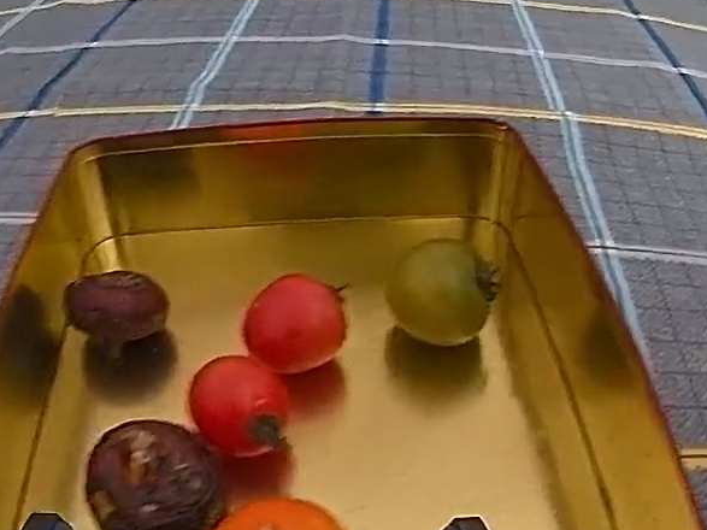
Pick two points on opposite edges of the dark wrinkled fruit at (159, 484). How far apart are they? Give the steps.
Real size ≈ 3.7 cm
Edge pixels: (86, 484), (222, 484)
Apparent size = 222 - 86 = 136 px
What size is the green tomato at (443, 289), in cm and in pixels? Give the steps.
Real size ≈ 3.5 cm
Edge pixels: (419, 338), (466, 243)
Apparent size = √((466 - 419)² + (338 - 243)²) = 106 px
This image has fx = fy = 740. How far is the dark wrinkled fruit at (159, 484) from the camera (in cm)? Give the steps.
Distance = focal length · real size / apparent size = 740 · 3.7 / 136 = 20.1 cm
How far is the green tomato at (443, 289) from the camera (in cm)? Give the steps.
Distance = focal length · real size / apparent size = 740 · 3.5 / 106 = 24.4 cm
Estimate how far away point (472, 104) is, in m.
0.379
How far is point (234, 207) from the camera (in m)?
0.296
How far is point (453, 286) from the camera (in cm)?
23.0
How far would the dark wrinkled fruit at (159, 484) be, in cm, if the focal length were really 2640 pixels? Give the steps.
Distance = focal length · real size / apparent size = 2640 · 3.7 / 136 = 71.8 cm
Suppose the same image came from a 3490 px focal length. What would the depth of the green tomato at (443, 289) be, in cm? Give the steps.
Distance = focal length · real size / apparent size = 3490 · 3.5 / 106 = 115.2 cm
